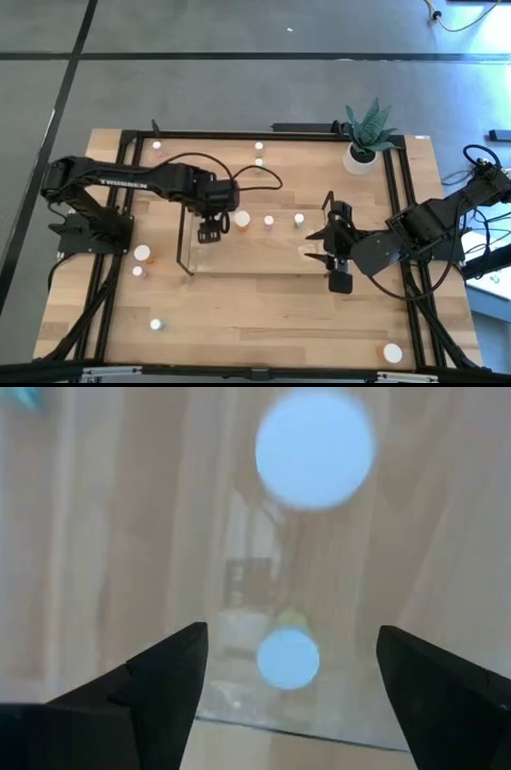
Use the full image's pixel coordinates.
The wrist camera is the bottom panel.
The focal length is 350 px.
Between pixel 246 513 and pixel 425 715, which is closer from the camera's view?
pixel 425 715

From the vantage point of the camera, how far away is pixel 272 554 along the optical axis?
0.202 m

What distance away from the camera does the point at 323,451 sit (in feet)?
0.428

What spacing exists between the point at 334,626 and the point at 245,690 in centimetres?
6.8

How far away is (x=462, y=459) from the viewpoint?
18.5 centimetres

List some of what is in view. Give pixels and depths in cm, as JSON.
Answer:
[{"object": "small yellowish bottle", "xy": [290, 656], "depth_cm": 14.3}]

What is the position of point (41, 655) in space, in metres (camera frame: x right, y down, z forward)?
(-0.169, 0.061, 0.273)

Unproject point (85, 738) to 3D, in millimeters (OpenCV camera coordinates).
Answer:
(-22, 21, 44)

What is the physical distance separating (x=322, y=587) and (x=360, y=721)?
0.279ft

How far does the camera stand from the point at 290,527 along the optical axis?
200 millimetres

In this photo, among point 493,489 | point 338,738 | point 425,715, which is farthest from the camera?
point 338,738

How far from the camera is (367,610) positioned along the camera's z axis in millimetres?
199

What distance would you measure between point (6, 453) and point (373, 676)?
0.304 m

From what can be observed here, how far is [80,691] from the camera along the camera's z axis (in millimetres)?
64

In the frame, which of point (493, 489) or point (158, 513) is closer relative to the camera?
point (493, 489)

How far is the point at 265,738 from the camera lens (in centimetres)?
21.4

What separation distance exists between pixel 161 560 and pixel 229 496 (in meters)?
0.083

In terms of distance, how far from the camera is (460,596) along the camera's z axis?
192 millimetres
